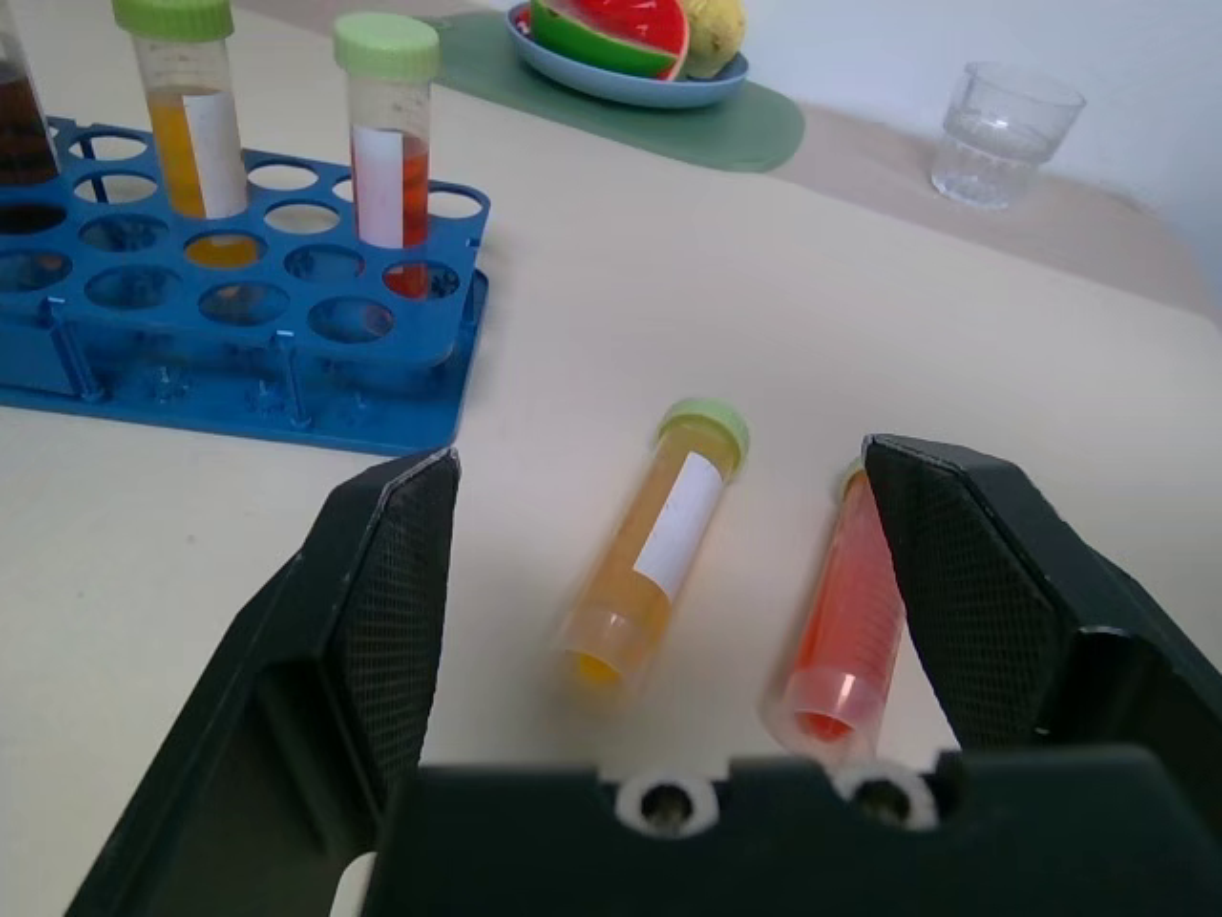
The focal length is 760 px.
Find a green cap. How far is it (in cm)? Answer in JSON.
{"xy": [379, 46], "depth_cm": 23.6}
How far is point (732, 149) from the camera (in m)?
0.538
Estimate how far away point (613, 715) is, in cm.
21.1
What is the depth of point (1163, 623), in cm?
6.1
